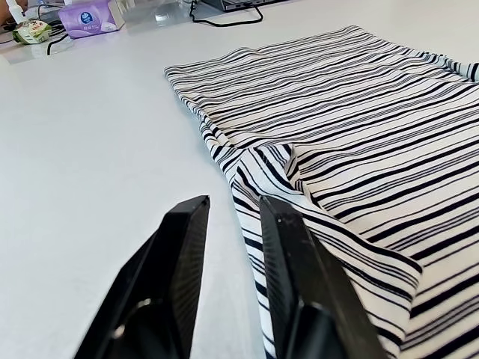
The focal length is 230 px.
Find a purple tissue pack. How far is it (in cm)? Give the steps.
Position in the image: (99, 16)
Edge pixels: (62, 23), (120, 12)
Size in the image = sqrt((120 - 62)^2 + (23 - 12)^2) = 59 px
Real size: about 13.6 cm
Depth = focal length * real size / size in the image = 230 * 13.6 / 59 = 53.0 cm
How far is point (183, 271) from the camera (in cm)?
6.2
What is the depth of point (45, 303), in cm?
12.7
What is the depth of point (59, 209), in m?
0.18
